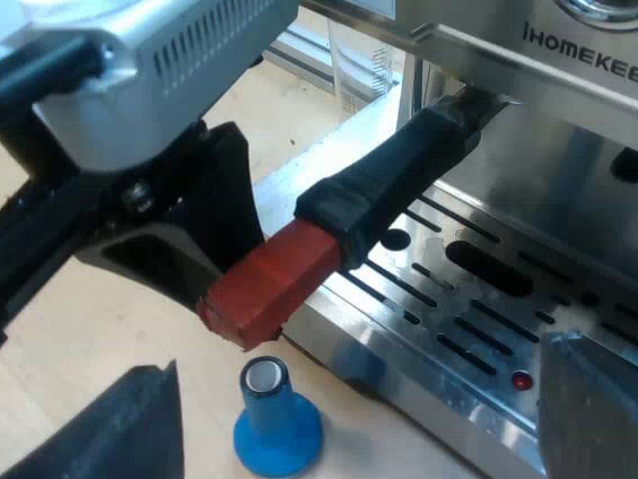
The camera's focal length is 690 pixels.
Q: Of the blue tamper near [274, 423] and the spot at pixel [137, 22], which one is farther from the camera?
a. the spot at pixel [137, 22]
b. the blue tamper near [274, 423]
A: b
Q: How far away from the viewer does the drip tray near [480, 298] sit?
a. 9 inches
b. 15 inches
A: b
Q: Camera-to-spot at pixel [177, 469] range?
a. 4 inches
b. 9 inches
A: a
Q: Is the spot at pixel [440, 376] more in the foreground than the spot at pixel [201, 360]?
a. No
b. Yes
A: b
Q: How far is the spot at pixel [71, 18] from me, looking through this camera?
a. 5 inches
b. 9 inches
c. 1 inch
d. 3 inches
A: a
